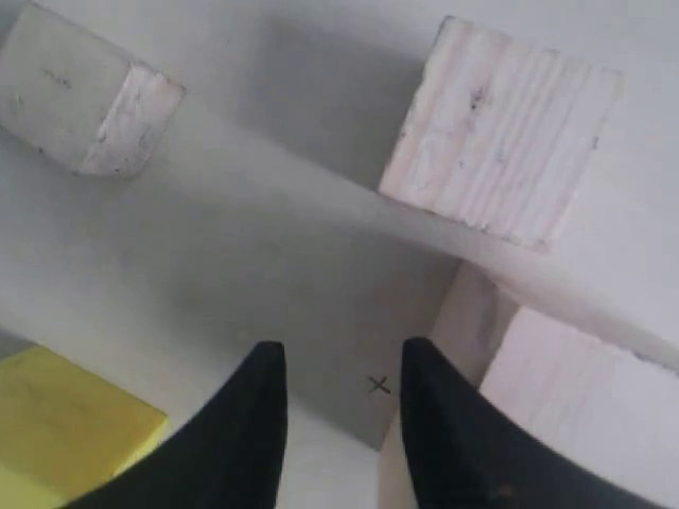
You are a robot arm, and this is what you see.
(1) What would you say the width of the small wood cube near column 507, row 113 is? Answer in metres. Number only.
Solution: 0.047
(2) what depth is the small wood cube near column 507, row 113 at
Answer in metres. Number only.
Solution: 0.136
